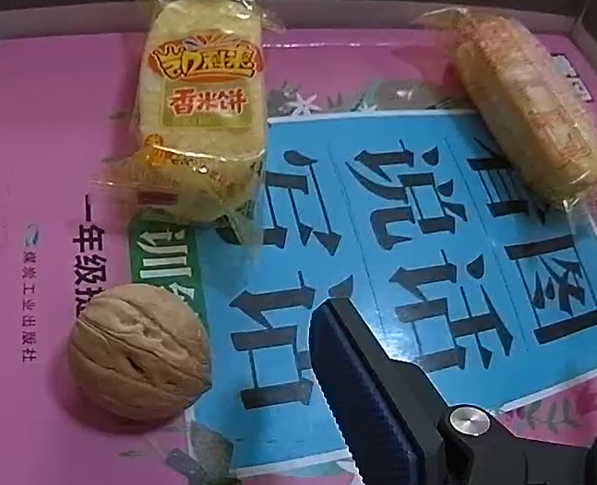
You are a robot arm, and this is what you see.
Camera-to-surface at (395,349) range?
Close to 16.7 cm.
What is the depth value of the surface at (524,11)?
The surface at (524,11) sits about 25.6 cm away.
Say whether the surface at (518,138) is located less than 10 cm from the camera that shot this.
No
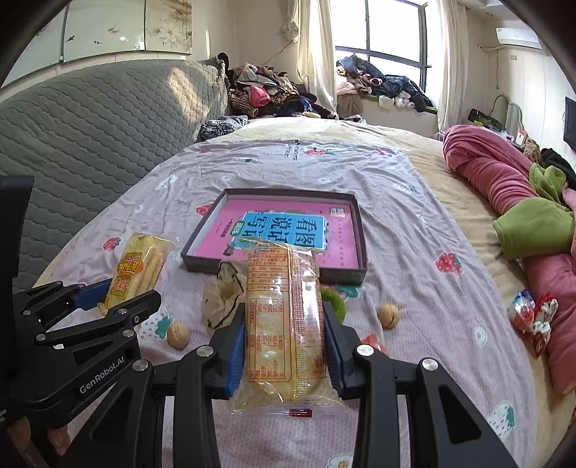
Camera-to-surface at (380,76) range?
Close to 201.1 cm.
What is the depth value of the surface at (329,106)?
The surface at (329,106) sits about 197.9 cm away.
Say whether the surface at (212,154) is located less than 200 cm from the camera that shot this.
Yes
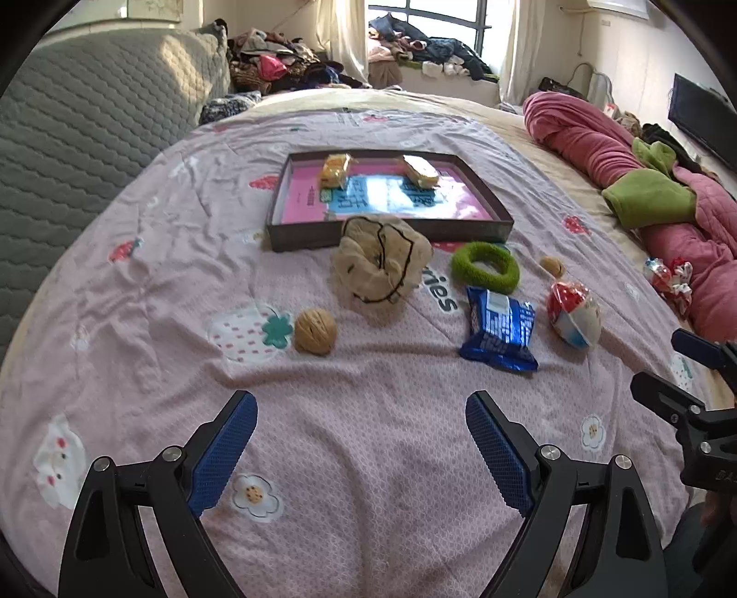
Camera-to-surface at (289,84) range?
Close to 129.3 cm.
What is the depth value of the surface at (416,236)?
The surface at (416,236) sits about 24.1 cm away.
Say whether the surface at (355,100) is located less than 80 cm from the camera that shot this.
No
